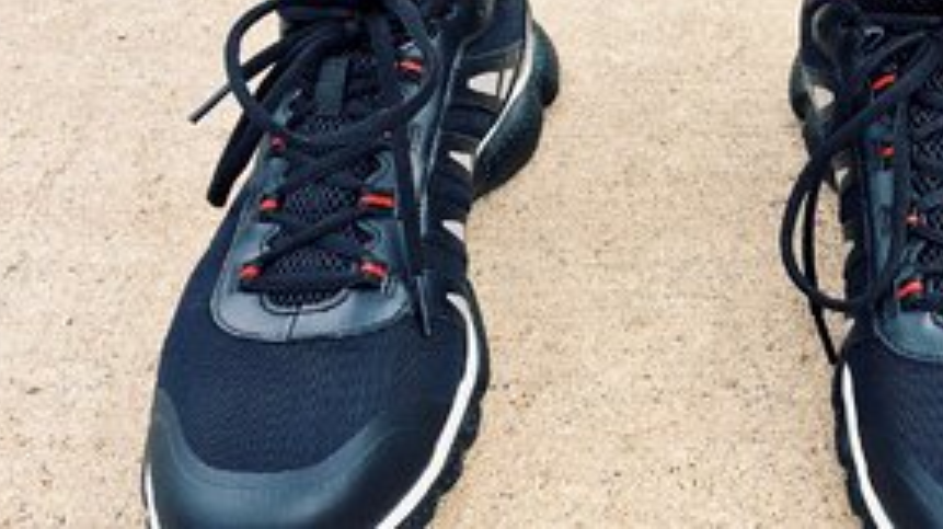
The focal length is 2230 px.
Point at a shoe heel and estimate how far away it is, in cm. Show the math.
Position in the image: (520, 119)
Edges: (487, 192), (550, 37)
Apparent span = √((550 - 487)² + (192 - 37)²) = 167 px
True span ≈ 5.9 cm
Depth = focal length × true span / apparent span = 2230 × 5.9 / 167 = 78.8 cm
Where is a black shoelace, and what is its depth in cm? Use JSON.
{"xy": [934, 116], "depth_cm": 71.4}
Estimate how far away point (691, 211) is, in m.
0.793
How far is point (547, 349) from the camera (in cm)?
73.8
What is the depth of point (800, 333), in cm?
74.3
